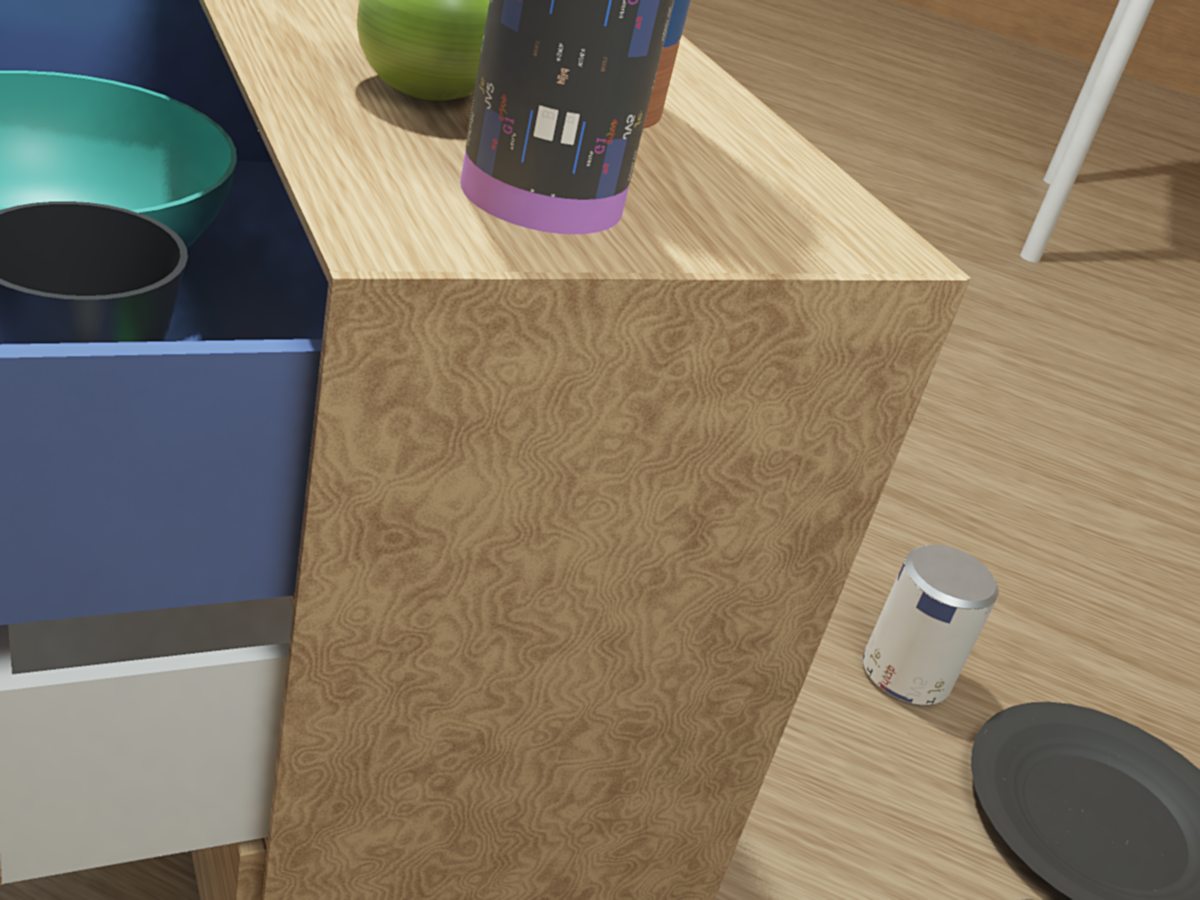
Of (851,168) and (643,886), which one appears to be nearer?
(643,886)

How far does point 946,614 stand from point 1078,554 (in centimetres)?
35.3

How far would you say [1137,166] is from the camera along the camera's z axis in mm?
2378

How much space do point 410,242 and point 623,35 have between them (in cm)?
10.8

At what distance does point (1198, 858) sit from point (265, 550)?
760 mm

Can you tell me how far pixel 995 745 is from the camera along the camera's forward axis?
99.5cm

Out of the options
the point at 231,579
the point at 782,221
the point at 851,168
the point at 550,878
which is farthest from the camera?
the point at 851,168

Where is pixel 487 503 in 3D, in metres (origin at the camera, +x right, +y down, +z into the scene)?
(-0.046, 0.022, 0.534)

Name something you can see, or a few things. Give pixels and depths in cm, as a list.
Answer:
- can [930,624]: 98.7 cm
- plate [1091,802]: 98.0 cm

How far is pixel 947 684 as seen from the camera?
3.361 ft

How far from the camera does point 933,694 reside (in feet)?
3.36

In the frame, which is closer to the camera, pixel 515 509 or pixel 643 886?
pixel 515 509

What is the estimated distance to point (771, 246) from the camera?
54.9 cm

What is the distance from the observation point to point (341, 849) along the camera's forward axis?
630 millimetres

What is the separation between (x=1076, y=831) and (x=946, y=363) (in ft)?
2.33

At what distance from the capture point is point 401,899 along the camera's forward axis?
67.3 cm

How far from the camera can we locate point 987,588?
0.99 m

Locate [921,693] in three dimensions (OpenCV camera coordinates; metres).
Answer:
(0.251, 0.190, 1.022)
